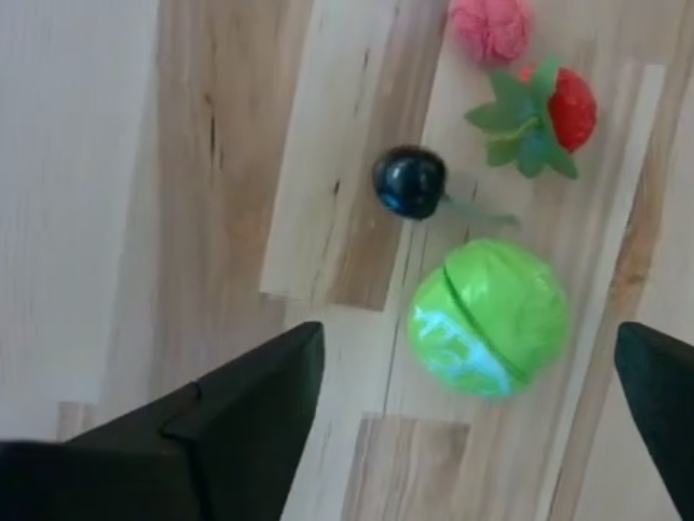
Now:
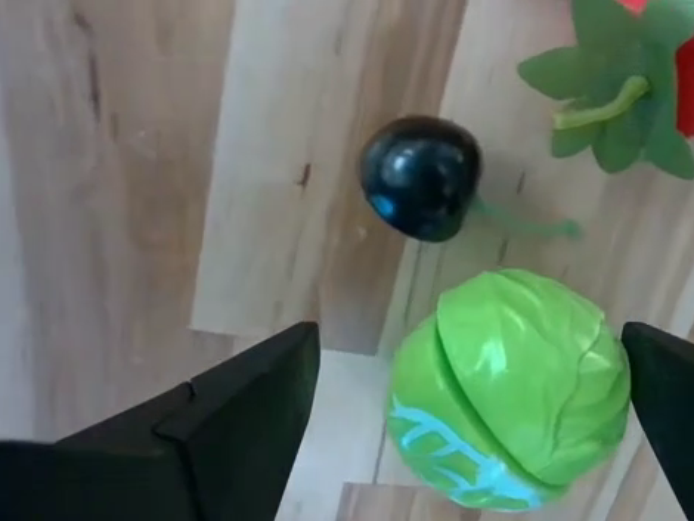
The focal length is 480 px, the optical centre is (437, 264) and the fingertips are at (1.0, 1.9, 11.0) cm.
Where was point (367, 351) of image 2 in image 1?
[377, 307]
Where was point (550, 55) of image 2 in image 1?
[481, 107]
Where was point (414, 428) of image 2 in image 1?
[428, 324]
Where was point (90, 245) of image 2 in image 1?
[199, 236]
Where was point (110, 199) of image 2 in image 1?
[214, 206]
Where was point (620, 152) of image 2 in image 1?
[533, 163]
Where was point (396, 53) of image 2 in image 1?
[391, 112]
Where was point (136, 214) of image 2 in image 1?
[229, 214]
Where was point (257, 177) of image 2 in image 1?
[306, 191]
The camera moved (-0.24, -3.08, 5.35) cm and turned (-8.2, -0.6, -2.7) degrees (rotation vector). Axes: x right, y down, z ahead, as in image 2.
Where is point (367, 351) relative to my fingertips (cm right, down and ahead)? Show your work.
In image 1: (377, 307)
Lens distortion: small
Without the rotation = (377, 307) rotated by (8.2, 0.6, 2.7) degrees = (382, 235)
Disparity in y = 235 - 351 = -116 px
Pixels from centre = 235 - 264 = -29 px
Depth = (focal length * move down - pixels from centre * move ahead) / disparity = (480 * (-3.08) - (-29) * 5.35) / (-116) = (-1478.4 - (-155.15)) / (-116) = -1323.25 / (-116) = 11.4 cm
Right of the camera = (x - centre x) * depth / focal length = (367 - 437) * 11.4 / 480 = -1.7 cm
Down from the camera = (y - centre y) * depth / focal length = (351 - 264) * 11.4 / 480 = 2.1 cm
From the fingertips = (right, down, depth) - fingertips = (-1.7, 2.1, 11.4) - (1.0, 1.9, 11.0) = (-2.7, 0.2, 0.4) cm
Is that point where the fingertips would close? maybe
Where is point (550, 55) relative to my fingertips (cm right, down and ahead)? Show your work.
In image 1: (481, 107)
Lens distortion: small
Without the rotation = (481, 107) rotated by (8.2, 0.6, 2.7) degrees = (498, 29)
Disparity in x = 498 - 550 = -52 px
Pixels from centre = 498 - 437 = 61 px
Depth = (focal length * move right - pixels from centre * move ahead) / disparity = (480 * (-0.24) - 61 * 5.35) / (-52) = (-115.2 - 326.35) / (-52) = -441.55 / (-52) = 8.5 cm
Right of the camera = (x - centre x) * depth / focal length = (550 - 437) * 8.5 / 480 = 2.0 cm
Down from the camera = (y - centre y) * depth / focal length = (55 - 264) * 8.5 / 480 = -3.7 cm
From the fingertips = (right, down, depth) - fingertips = (2.0, -3.7, 8.5) - (1.0, 1.9, 11.0) = (1.0, -5.6, -2.5) cm
Is that point where the fingertips would close? no
